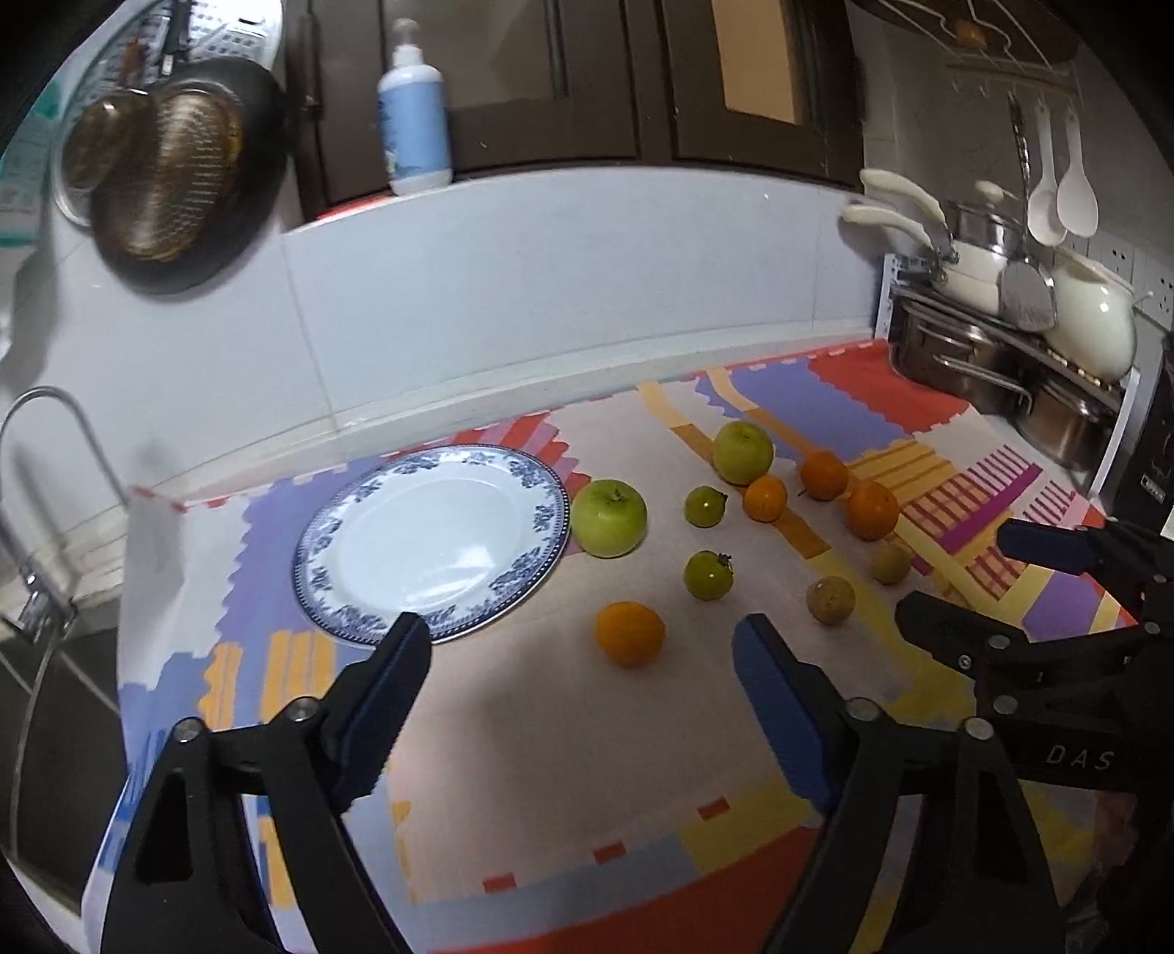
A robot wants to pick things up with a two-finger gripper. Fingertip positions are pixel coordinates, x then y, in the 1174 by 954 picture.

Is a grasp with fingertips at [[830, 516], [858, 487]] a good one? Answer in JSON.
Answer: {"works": false, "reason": "slips"}

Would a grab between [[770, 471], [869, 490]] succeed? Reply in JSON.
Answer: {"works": false, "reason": "blocked"}

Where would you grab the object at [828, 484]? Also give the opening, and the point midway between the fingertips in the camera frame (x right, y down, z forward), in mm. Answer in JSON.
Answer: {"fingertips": [[782, 491], [858, 484]], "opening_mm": 72, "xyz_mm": [188, -8, 317]}

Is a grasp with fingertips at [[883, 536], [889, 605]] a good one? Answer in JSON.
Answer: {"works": false, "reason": "blocked"}

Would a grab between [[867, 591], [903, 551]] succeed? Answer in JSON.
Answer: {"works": true}

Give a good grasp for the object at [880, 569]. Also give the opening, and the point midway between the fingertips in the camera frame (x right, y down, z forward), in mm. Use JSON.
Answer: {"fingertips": [[858, 548], [919, 592]], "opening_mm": 56, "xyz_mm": [206, 48, 248]}

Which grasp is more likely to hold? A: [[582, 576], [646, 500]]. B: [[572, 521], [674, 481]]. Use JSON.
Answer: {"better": "A", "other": "slips"}

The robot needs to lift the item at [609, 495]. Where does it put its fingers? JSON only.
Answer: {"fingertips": [[557, 536], [663, 530]]}

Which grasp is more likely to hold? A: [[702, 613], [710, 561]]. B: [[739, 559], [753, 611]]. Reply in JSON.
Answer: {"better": "A", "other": "slips"}

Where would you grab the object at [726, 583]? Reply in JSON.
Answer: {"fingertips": [[663, 559], [755, 613]]}

